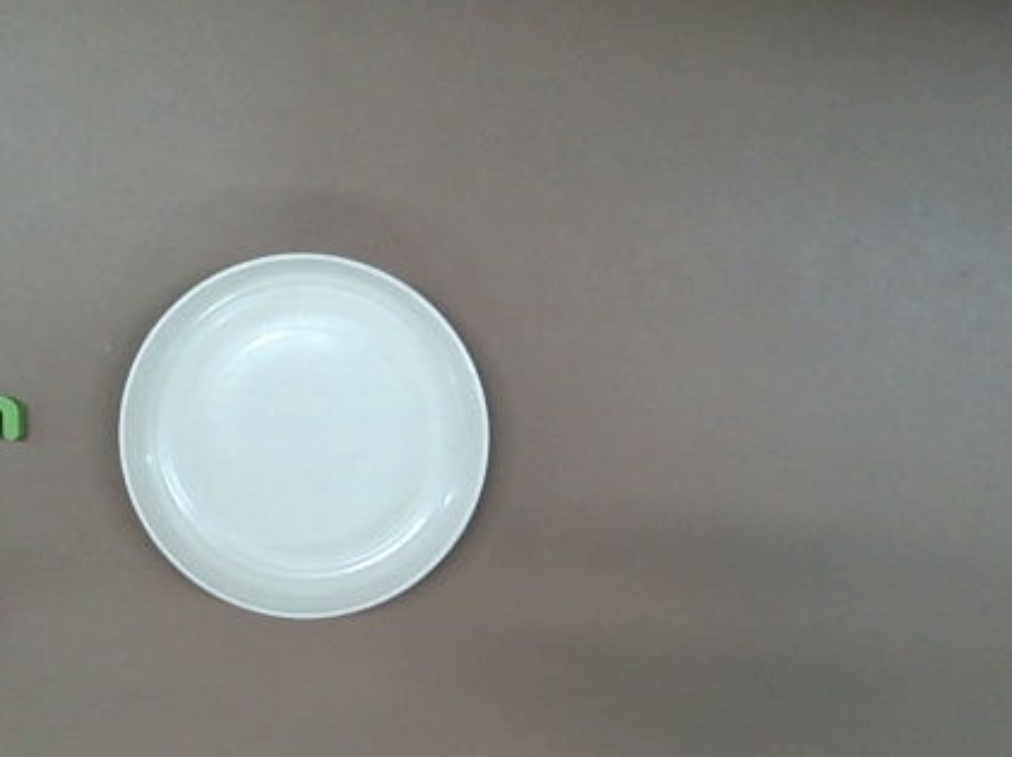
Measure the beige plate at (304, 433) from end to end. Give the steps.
True size ≈ 20.0 cm
Opposite edges: (173, 305), (434, 566)
Size in pixels = √((434 − 173)² + (566 − 305)²) = 369 px
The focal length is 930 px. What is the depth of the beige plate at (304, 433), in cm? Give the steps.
Depth = focal length × true size ÷ size in pixels = 930 × 20.0 ÷ 369 = 50.4 cm
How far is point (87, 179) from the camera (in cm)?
50.1
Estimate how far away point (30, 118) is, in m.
0.50
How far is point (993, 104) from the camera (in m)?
0.50
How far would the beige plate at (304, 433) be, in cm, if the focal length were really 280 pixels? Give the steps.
Depth = focal length × true size ÷ size in pixels = 280 × 20.0 ÷ 369 = 15.2 cm
